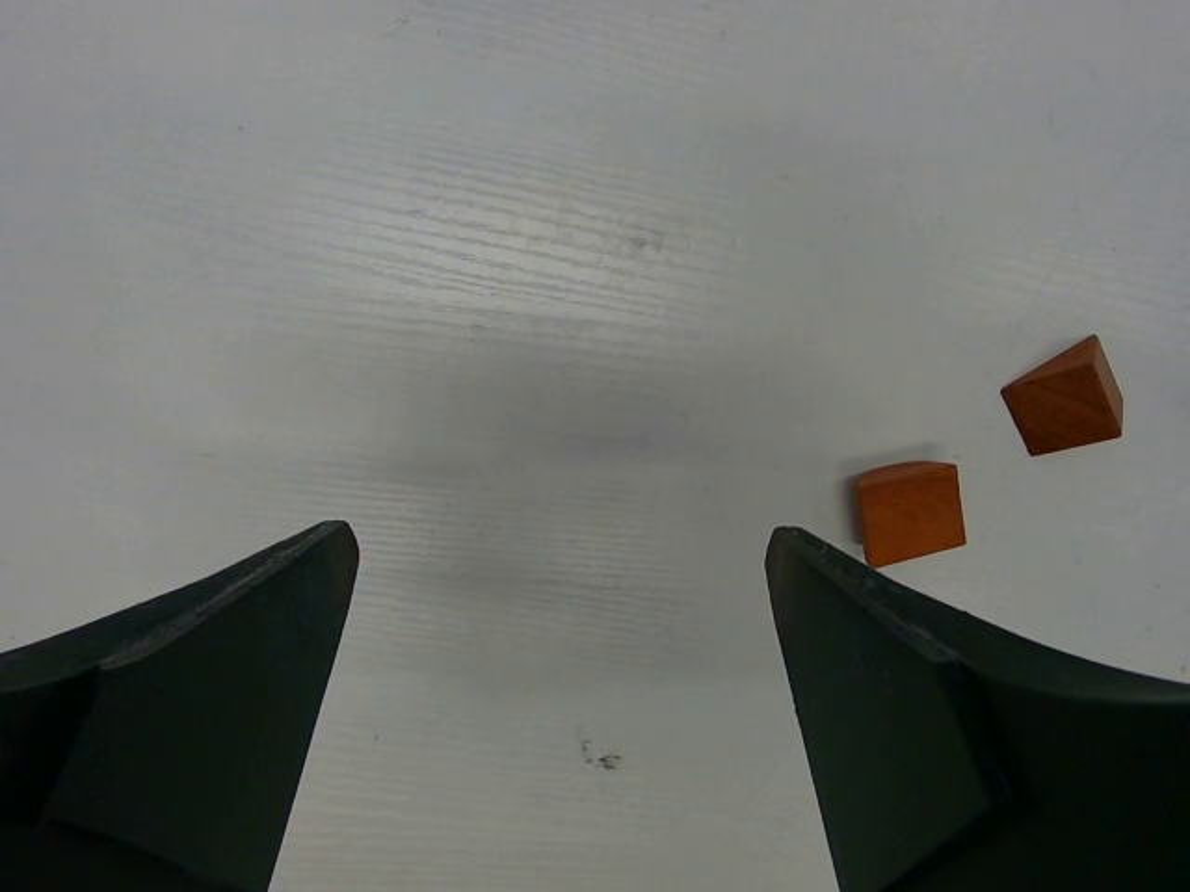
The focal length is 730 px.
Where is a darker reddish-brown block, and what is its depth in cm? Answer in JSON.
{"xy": [912, 506], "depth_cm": 24.4}
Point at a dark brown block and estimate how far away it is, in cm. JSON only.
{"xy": [1068, 404], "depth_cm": 24.9}
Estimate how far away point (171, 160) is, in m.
0.219
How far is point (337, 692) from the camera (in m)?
0.253
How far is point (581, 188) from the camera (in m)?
0.233
